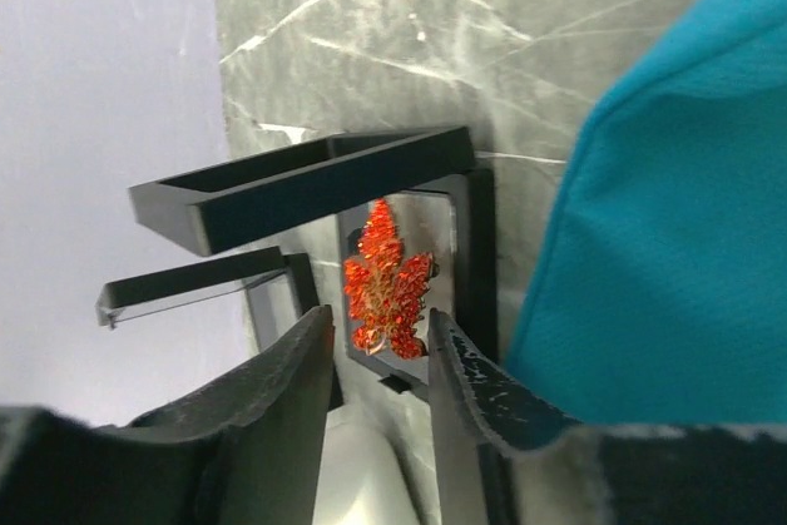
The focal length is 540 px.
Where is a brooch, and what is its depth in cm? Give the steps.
Location: (387, 287)
Endpoints: (379, 350), (395, 224)
Size in pixels = √((395 − 379)² + (350 − 224)²) = 127 px
True size ≈ 3.5 cm
Distance = focal length × true size / size in pixels = 540 × 3.5 / 127 = 14.9 cm
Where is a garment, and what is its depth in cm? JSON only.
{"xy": [731, 305], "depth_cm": 8.9}
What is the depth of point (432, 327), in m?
0.13
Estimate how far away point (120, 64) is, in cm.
27.1
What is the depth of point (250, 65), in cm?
25.9
